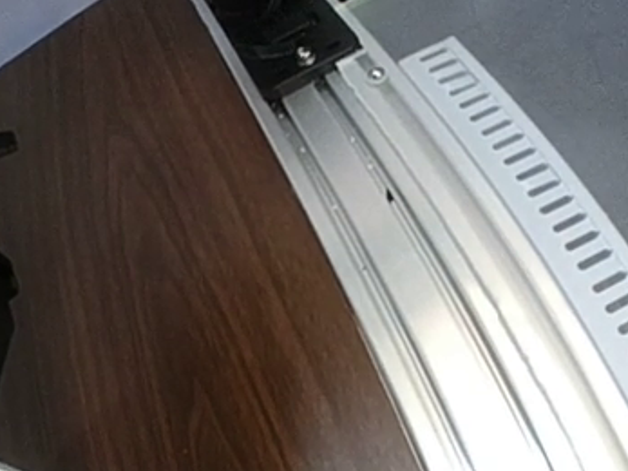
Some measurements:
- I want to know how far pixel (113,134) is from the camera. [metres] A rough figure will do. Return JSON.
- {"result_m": 0.40}
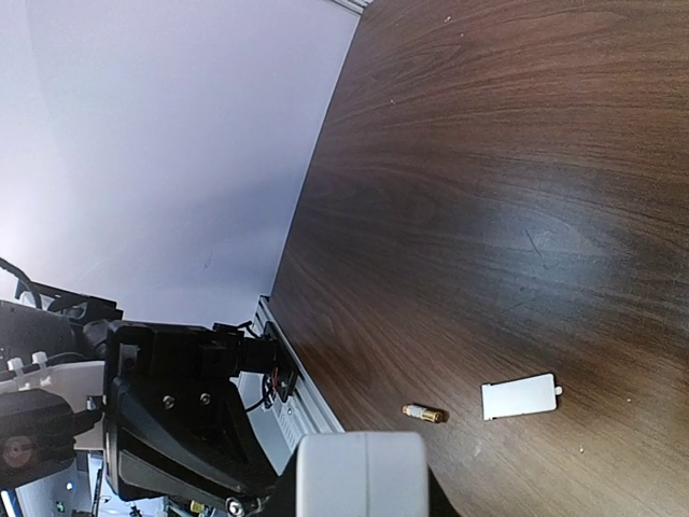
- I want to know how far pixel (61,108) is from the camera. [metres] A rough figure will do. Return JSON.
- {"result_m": 0.54}
